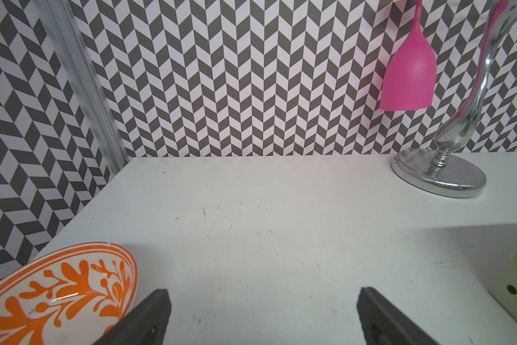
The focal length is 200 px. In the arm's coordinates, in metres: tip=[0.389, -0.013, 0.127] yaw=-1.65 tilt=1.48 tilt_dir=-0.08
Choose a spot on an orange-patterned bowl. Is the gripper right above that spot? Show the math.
Orange-patterned bowl: at (45, 291)
Going straight down, the gripper lands: below the picture
Gap right in the picture ≈ -0.201 m
Gap up in the picture ≈ 0.055 m
Picture right, in the arm's axes = (cos(yaw), sin(yaw)) = (cos(-1.65), sin(-1.65)) = (-0.079, -0.997)
Picture up, in the arm's axes = (-sin(yaw), cos(yaw)) = (0.997, -0.079)
Move = gap right * picture right + gap up * picture up = -0.201 * (-0.079, -0.997) + 0.055 * (0.997, -0.079) = (0.071, 0.196) m
Goal = tip + move = (0.389, -0.013) + (0.071, 0.196) = (0.460, 0.183) m
Length of the move = sqrt(0.071^2 + 0.196^2) = 0.208 m
Lined up (within 0.02 m)? 0.208 >= 0.02, so no
